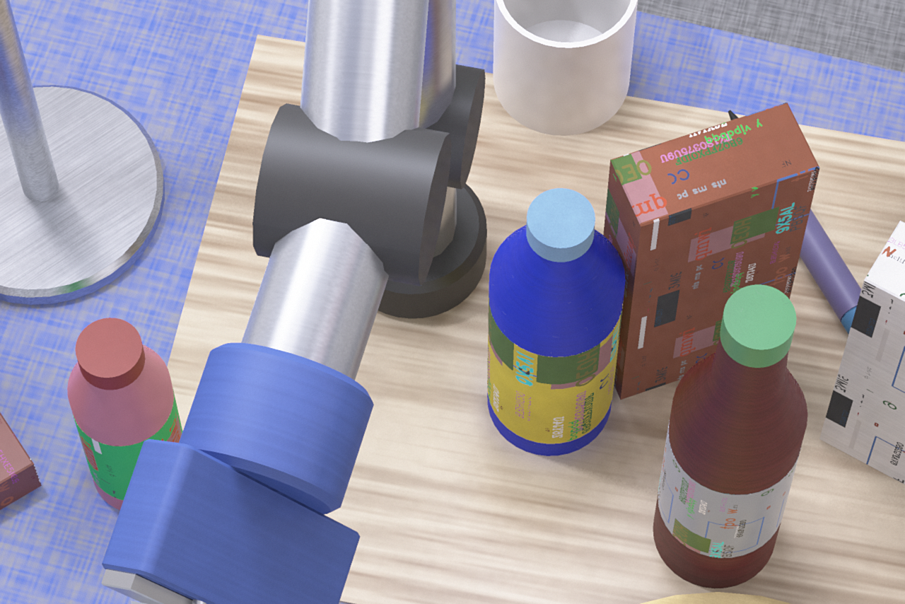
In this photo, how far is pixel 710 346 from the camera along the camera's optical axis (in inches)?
52.81

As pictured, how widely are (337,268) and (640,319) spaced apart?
13.39 inches

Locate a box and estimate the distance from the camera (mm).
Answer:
[703,235], 1230 mm

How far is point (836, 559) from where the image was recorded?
52.01 inches

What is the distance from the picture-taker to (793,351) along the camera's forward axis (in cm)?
137.2

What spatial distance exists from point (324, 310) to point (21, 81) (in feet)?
1.27

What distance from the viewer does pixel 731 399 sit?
1.16 meters

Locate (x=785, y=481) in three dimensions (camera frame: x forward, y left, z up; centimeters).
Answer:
(122.5, -15.0, -8.1)

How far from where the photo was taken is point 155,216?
139.8cm

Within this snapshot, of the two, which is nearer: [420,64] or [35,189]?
[420,64]

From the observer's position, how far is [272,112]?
1437 millimetres

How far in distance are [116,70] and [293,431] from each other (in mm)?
547

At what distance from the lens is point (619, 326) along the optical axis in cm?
126.6

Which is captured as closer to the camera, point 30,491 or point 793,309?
point 793,309

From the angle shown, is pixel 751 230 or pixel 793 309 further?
pixel 751 230

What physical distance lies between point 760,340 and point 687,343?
21.1 centimetres

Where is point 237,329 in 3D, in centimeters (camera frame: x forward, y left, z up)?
(137.9, 10.9, -1.4)

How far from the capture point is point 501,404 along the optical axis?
1.32 m
